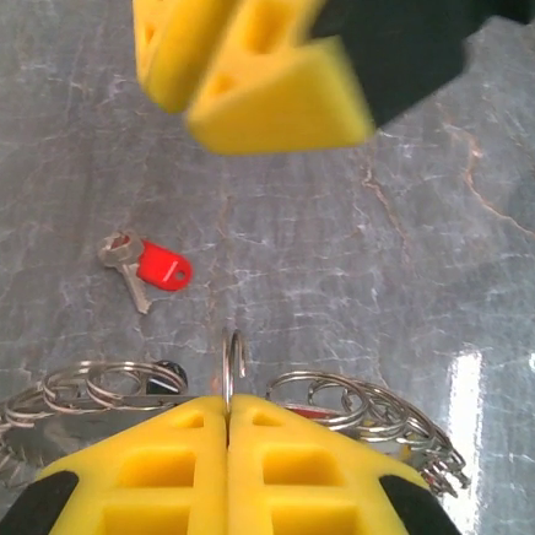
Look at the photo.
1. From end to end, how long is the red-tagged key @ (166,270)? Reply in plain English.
The true length of the red-tagged key @ (166,270), not its pixel size, is 1.2 inches.
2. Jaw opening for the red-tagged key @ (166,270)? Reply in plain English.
For the red-tagged key @ (166,270), the width is 0.8 inches.
